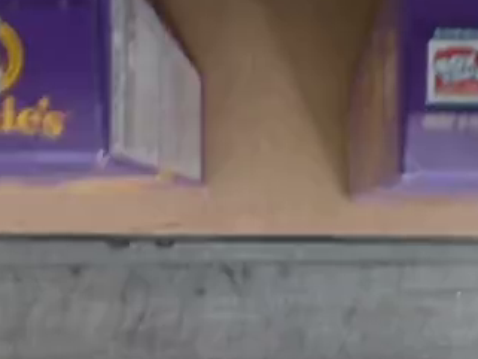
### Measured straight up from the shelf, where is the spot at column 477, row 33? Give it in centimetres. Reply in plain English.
Its height is 20.0 centimetres.

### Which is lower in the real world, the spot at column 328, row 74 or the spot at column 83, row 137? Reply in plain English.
The spot at column 328, row 74 is lower.

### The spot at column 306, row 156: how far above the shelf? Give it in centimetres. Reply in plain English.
Its height is 0.0 centimetres.

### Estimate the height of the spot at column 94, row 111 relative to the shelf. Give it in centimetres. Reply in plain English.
It's 20.0 centimetres up.

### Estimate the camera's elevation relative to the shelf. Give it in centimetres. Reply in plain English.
It's 37.8 centimetres up.

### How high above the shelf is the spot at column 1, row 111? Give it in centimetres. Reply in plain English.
Its height is 20.0 centimetres.

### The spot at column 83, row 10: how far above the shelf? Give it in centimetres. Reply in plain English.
Its height is 20.1 centimetres.

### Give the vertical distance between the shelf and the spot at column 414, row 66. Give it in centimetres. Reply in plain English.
Its height is 20.0 centimetres.

